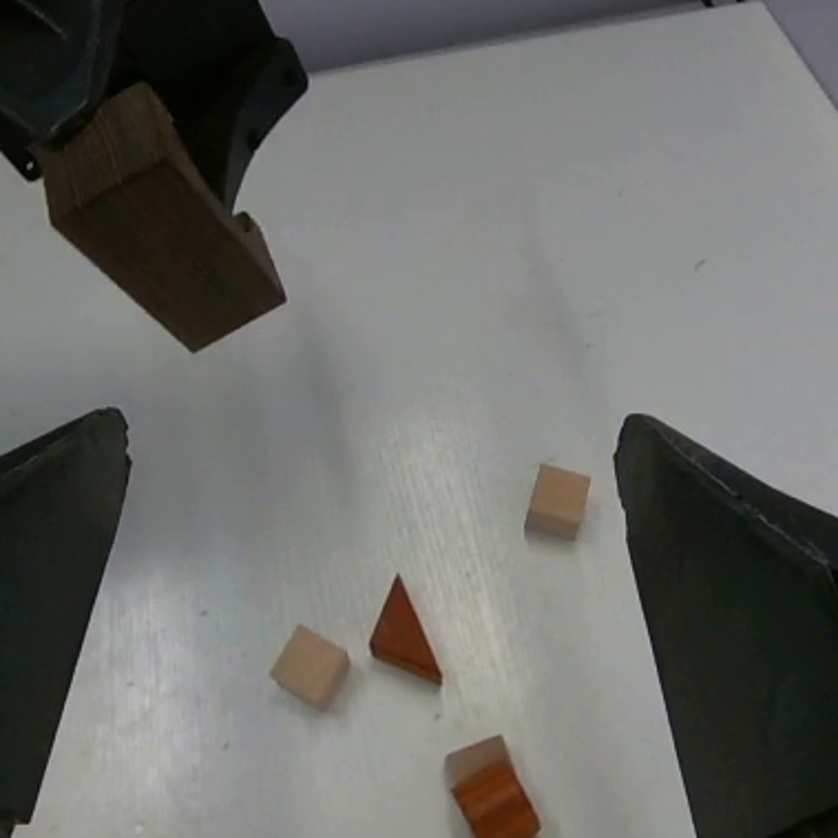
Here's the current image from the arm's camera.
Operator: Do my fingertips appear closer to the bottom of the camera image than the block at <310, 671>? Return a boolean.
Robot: False
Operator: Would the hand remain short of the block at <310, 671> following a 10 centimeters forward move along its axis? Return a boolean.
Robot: False
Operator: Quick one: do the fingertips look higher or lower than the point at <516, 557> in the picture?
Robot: Higher
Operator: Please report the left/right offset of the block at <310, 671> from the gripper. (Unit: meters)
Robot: Left 0.042 meters
